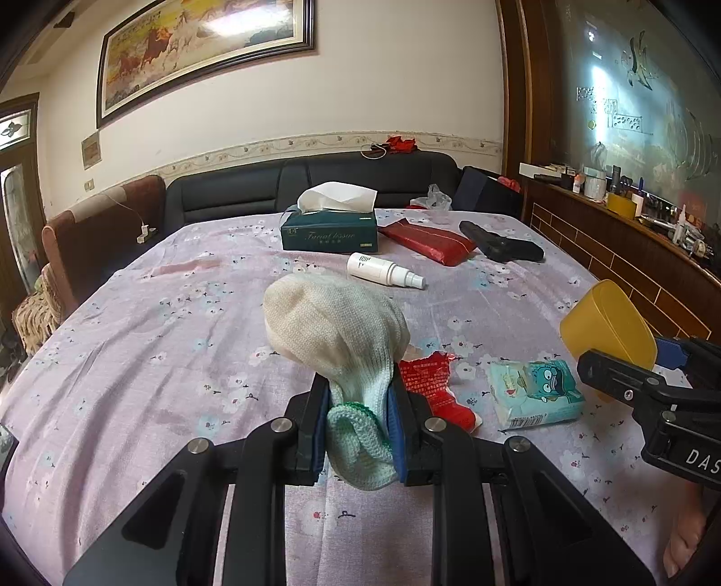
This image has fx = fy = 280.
- Locate a pale knit sock and estimate the distance from the camera (millimetres). Answer "not visible" if you can't see it.
- (338, 328), 99 millimeters
- Is the surface at (240, 415) or the surface at (158, 124) the nearer one?
- The surface at (240, 415).
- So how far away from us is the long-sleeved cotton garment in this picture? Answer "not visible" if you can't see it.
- not visible
- distance camera the surface at (493, 113)
- About 1337 millimeters.
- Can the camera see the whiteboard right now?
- No.
- Check whether the camera can see a floral tablecloth.
- Yes.
